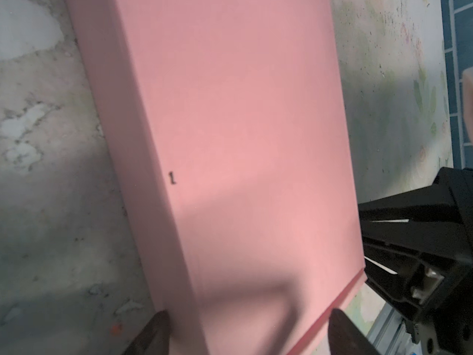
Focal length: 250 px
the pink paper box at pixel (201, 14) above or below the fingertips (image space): above
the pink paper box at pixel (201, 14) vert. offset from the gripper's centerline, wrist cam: 9.5 cm up
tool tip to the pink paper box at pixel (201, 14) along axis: 3.0 cm
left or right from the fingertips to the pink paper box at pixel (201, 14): left
